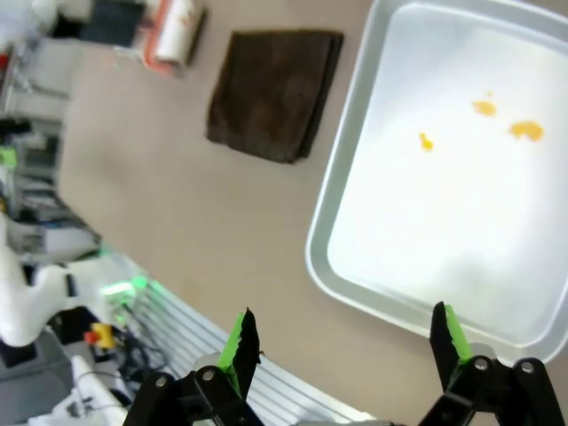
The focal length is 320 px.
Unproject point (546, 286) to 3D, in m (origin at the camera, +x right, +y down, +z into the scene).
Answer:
(0.257, 0.061, 0.232)

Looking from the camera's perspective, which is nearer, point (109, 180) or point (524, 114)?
point (524, 114)

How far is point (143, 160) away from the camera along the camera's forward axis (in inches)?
20.87

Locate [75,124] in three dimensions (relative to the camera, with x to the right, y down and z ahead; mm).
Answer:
(-526, -253, 698)

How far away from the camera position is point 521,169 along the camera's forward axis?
0.803ft

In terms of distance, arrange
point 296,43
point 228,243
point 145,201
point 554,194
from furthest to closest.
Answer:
1. point 145,201
2. point 228,243
3. point 296,43
4. point 554,194

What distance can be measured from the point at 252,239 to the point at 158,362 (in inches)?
21.46

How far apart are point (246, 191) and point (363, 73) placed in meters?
0.204

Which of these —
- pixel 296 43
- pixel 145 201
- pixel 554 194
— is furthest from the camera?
pixel 145 201

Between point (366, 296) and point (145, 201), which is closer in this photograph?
point (366, 296)

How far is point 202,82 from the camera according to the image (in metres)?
0.447

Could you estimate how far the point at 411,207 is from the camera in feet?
1.005

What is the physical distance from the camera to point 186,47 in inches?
16.96

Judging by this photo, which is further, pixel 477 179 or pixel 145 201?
pixel 145 201

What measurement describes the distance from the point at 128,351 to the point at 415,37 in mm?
952

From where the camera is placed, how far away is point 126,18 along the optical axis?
1.207 feet

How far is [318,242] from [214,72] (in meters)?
0.292

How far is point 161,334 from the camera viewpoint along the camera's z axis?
0.708 m

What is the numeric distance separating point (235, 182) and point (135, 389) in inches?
29.06

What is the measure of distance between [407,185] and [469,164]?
67 mm

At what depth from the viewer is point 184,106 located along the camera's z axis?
0.470m

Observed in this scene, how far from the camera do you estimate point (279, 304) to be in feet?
1.292

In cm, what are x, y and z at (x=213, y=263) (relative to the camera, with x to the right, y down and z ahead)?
(-9.3, 5.7, 44.8)
